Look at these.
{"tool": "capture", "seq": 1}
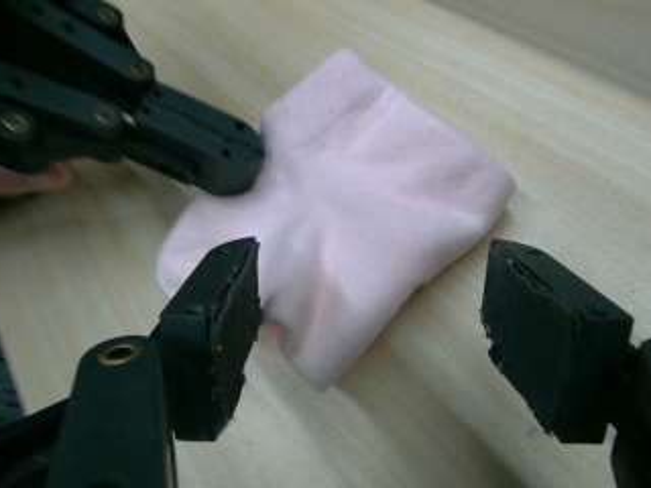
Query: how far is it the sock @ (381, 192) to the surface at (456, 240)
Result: 2cm
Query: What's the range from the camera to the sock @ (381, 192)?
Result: 12cm
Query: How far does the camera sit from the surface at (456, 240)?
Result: 11cm
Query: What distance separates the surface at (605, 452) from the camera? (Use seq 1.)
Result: 10cm
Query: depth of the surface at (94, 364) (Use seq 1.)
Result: 6cm
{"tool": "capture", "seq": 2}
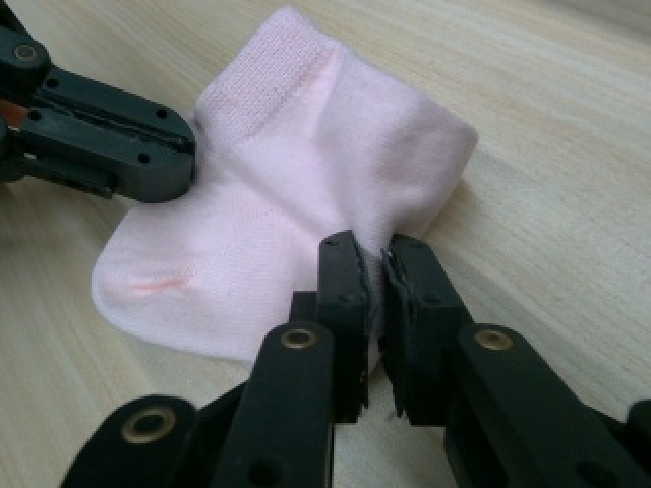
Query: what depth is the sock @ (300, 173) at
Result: 10cm
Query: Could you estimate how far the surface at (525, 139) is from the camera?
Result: 12cm
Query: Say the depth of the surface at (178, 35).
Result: 18cm
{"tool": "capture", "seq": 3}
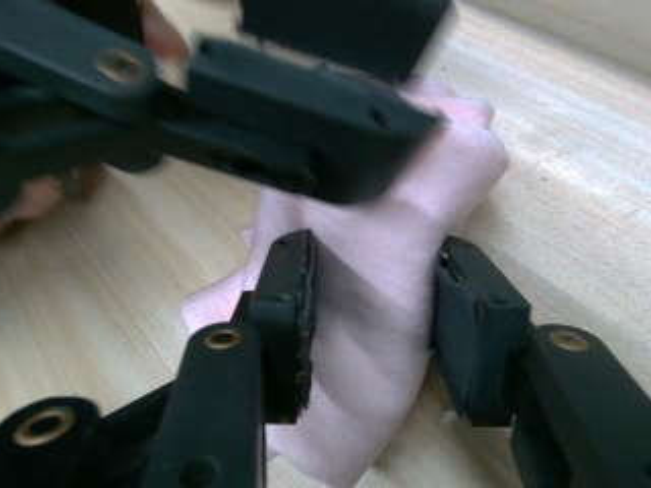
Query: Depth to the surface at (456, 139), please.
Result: 8cm
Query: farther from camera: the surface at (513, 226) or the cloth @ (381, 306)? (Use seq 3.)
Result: The surface at (513, 226)
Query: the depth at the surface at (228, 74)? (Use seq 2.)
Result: 12cm
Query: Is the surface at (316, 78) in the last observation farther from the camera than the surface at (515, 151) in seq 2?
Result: No
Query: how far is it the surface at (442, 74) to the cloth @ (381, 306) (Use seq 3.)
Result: 8cm
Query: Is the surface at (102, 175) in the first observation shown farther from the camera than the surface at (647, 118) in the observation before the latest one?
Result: Yes
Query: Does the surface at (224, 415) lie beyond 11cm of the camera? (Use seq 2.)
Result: No
